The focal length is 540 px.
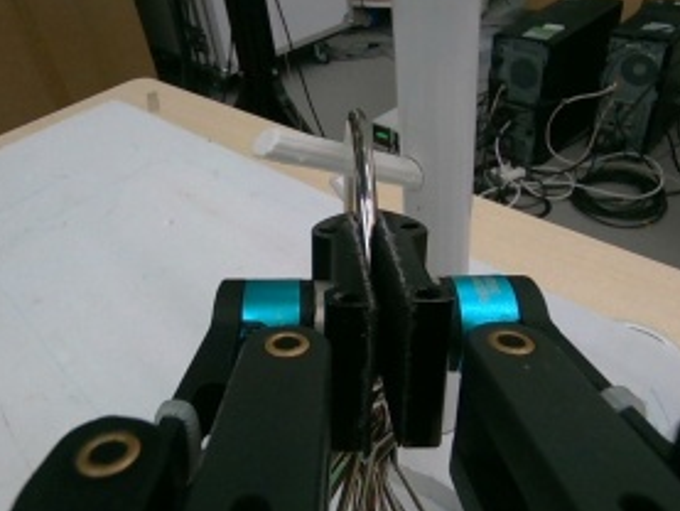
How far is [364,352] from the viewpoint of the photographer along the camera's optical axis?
8.1cm

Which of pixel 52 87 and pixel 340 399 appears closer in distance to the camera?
pixel 340 399

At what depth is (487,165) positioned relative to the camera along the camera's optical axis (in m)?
1.623

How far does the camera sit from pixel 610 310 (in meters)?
0.301

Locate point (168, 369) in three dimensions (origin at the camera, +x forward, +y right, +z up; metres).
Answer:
(0.278, -0.091, -0.060)

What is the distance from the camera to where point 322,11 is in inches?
93.48

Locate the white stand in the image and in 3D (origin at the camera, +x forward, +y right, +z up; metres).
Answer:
[440, 94], at (0.128, 0.024, 0.038)

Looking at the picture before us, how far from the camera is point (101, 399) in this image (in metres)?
0.267

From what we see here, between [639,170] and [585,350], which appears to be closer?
[585,350]

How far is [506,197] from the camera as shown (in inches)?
59.17

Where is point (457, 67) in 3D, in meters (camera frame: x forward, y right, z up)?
(0.124, 0.027, 0.044)

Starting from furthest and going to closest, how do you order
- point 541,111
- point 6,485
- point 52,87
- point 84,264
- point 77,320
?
point 52,87 → point 541,111 → point 84,264 → point 77,320 → point 6,485

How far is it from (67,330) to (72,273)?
0.180ft

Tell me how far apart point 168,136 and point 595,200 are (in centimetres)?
128.0

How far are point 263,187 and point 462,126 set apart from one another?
0.285 metres

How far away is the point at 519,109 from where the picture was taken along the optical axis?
1531 mm

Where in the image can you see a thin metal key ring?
[357,173]

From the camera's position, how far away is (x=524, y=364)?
67 mm

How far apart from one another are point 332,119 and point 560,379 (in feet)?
6.404
